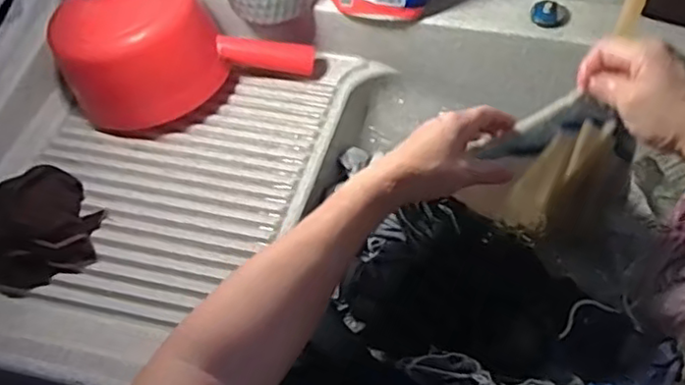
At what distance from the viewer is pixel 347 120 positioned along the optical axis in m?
0.792

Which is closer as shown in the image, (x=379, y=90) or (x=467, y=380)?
(x=467, y=380)

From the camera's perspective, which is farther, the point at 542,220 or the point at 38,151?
the point at 38,151

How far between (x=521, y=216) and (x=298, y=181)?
10.13 inches

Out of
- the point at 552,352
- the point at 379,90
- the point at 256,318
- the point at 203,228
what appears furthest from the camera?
the point at 379,90

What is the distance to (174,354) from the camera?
0.407 metres

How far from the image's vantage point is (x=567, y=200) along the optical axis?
2.225ft

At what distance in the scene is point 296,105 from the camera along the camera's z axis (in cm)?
78.9

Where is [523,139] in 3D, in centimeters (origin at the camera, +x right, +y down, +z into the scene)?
(16.8, -4.8, 58.0)

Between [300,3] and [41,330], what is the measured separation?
442 mm

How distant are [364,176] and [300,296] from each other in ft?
0.371

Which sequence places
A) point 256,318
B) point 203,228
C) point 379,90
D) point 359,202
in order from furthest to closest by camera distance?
point 379,90, point 203,228, point 359,202, point 256,318

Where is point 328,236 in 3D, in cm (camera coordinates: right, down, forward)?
(-0.9, 3.3, 46.9)

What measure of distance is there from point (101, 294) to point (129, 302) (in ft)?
0.107

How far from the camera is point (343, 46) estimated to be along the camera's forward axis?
0.820 metres

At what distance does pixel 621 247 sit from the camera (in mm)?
705

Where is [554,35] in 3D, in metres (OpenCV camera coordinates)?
(0.239, -0.174, 0.709)

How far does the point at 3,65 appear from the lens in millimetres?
778

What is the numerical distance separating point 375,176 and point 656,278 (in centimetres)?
38.1

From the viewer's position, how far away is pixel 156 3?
73.8 cm

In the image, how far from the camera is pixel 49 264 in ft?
2.172

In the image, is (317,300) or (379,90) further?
(379,90)

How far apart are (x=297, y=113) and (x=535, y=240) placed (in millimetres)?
320
